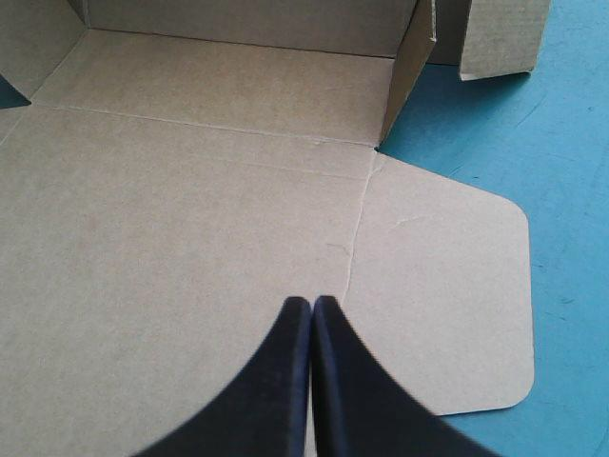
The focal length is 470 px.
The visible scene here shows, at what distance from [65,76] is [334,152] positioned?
22.5 cm

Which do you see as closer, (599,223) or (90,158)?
(599,223)

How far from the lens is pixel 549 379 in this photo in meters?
0.24

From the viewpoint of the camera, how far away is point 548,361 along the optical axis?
24.3cm

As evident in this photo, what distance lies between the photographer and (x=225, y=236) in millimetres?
289

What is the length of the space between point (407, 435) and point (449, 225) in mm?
239

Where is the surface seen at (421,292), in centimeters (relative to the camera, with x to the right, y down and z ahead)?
(6.6, 4.9, 26.6)

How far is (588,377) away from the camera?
0.24 m

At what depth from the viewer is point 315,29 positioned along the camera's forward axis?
1.221 feet

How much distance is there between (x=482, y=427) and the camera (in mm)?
227

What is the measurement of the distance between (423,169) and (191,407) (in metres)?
0.20

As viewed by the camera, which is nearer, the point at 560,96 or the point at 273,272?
the point at 273,272

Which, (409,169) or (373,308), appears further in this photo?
(409,169)

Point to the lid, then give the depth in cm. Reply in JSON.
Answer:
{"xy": [189, 248], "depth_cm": 28.5}

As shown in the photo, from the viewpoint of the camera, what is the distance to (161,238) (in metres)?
0.29

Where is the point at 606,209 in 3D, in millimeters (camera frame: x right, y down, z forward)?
(186, 2, 292)

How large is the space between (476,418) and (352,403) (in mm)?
188

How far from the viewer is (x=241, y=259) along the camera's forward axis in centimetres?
28.0
